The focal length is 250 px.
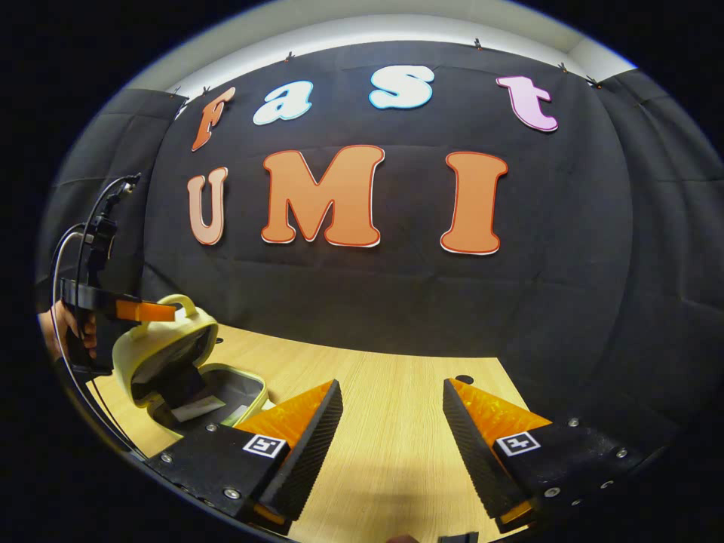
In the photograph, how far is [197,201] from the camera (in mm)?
713

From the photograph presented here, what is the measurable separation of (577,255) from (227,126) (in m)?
1.22

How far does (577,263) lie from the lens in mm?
462

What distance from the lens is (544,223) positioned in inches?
18.56

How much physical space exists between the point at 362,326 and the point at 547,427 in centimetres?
63.5

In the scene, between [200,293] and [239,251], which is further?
[200,293]

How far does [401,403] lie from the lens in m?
0.47

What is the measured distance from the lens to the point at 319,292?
0.68 metres

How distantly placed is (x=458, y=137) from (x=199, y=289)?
104.7 centimetres

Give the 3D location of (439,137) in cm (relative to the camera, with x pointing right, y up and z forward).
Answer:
(17.7, 37.4, 48.4)

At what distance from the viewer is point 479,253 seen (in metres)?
0.54

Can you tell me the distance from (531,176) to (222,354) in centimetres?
104.2

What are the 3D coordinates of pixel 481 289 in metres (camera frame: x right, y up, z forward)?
(0.304, -0.052, 0.564)

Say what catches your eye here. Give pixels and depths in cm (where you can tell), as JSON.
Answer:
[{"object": "suitcase", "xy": [164, 354]}, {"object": "table", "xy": [387, 423], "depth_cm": 40.0}]

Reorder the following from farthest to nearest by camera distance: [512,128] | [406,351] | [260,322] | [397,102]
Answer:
[260,322]
[406,351]
[397,102]
[512,128]

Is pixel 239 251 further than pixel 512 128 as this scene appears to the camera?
Yes

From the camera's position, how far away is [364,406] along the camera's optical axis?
0.46 metres

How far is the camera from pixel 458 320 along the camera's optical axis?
0.60 m
